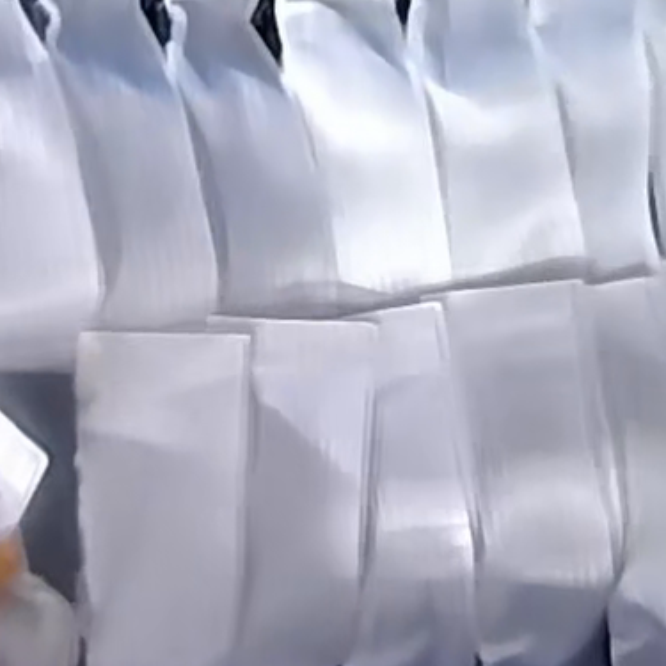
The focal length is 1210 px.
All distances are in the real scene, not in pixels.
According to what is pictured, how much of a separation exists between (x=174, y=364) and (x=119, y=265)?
0.064 meters

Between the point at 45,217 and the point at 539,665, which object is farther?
the point at 539,665

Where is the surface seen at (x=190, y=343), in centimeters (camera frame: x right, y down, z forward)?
(-8.2, 0.5, 68.9)

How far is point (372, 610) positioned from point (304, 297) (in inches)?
7.41

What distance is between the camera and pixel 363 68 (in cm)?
73.7

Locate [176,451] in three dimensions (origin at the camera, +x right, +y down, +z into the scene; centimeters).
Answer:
(-8.9, 6.6, 68.7)

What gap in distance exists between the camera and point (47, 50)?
665 millimetres

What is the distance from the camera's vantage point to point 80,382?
2.203 ft

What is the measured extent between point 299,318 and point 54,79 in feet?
0.676

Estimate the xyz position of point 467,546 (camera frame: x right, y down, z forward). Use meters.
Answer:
(0.078, 0.123, 0.727)

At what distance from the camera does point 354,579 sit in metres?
0.727

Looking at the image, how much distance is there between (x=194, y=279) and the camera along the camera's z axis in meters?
0.699

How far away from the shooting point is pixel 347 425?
0.730 m

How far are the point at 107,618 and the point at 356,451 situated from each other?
0.566 ft

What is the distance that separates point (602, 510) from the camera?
2.303ft

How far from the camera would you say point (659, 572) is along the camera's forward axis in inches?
26.82

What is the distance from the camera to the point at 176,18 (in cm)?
71.5

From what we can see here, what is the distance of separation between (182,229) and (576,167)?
0.230m

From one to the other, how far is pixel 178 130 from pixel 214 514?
0.222 m
